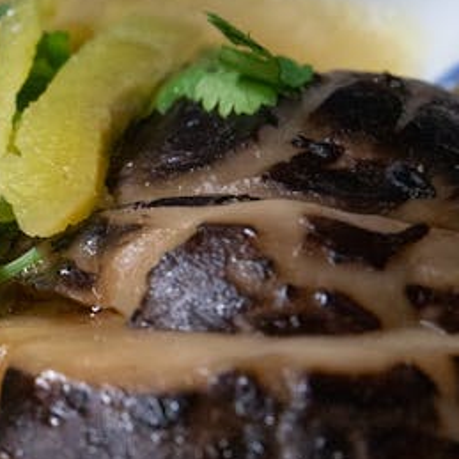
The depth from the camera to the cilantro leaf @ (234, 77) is 33.8 cm.
